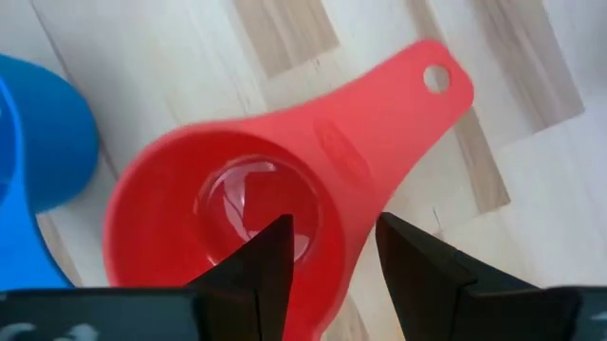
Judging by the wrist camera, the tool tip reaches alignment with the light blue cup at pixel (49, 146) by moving up.
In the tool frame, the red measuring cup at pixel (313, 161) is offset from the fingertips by 0.3 inches left, 1.0 inches up and 0.2 inches back.
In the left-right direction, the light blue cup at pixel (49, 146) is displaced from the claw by 4.4 inches left.
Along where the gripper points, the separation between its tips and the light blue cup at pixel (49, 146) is 0.8 inches.
